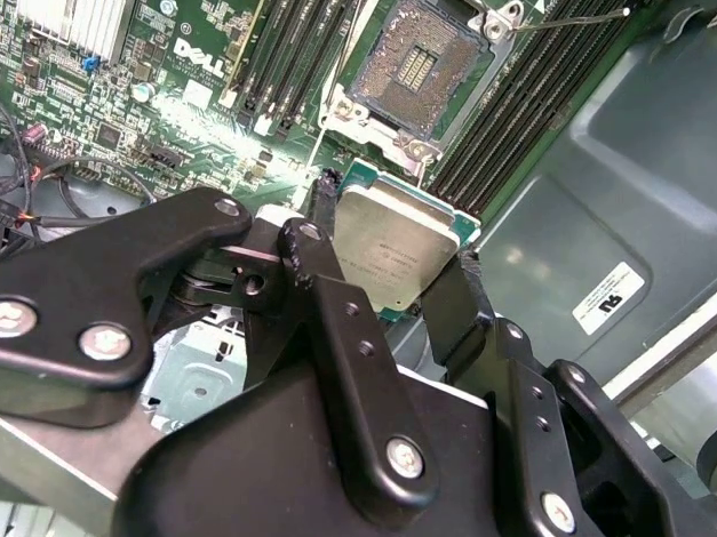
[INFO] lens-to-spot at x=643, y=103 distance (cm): 21.4
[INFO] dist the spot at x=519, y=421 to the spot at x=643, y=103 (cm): 20.0
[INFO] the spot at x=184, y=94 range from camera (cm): 23.9
